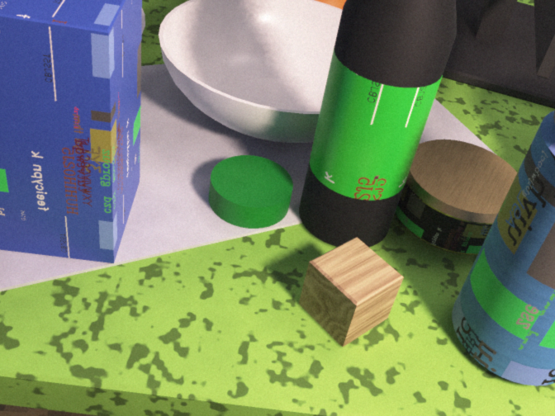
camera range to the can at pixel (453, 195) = 0.404 m
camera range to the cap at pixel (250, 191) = 0.405 m
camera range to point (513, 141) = 0.534 m
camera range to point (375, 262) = 0.350 m
